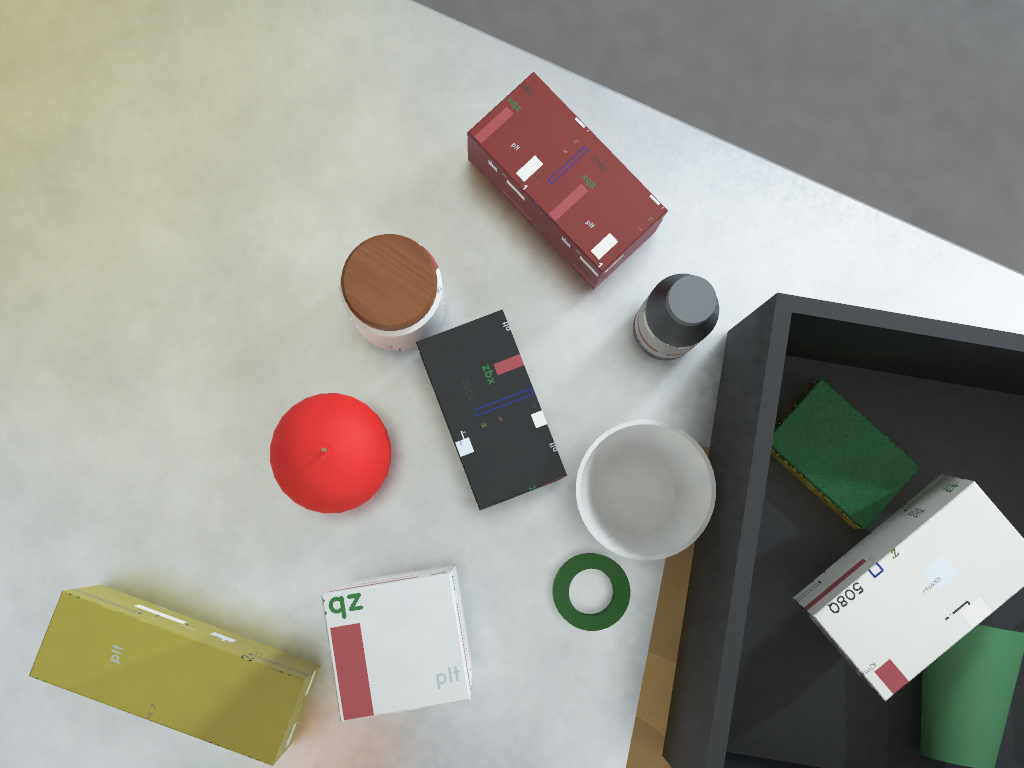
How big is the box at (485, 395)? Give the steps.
True size ≈ 11.7 cm
Edge pixels: (459, 326), (523, 493)
Size in the image = √((523 − 459)² + (493 − 326)²) = 179 px
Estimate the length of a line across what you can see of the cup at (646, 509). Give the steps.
True size ≈ 9.0 cm
Edge pixels: (646, 420), (646, 559)
Size in the image = 559 − 420 = 139 px
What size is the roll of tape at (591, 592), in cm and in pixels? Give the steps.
True size ≈ 5.2 cm
Edge pixels: (591, 553), (591, 630)
Size in the image = 630 − 553 = 77 px
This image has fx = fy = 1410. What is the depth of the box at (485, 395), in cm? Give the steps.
Depth = focal length × true size / size in the image = 1410 × 11.7 / 179 = 92.2 cm
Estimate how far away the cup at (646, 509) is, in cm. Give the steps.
Depth = focal length × true size / size in the image = 1410 × 9.0 / 139 = 91.3 cm
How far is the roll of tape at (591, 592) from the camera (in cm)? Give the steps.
Depth = focal length × true size / size in the image = 1410 × 5.2 / 77 = 95.2 cm
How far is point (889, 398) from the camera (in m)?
1.003
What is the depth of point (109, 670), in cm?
88.5
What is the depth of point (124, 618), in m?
0.888
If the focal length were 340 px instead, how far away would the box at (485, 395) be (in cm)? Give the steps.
Depth = focal length × true size / size in the image = 340 × 11.7 / 179 = 22.2 cm
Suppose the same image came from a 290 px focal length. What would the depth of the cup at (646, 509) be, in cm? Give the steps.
Depth = focal length × true size / size in the image = 290 × 9.0 / 139 = 18.8 cm
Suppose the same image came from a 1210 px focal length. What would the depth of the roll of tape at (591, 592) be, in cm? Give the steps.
Depth = focal length × true size / size in the image = 1210 × 5.2 / 77 = 81.7 cm
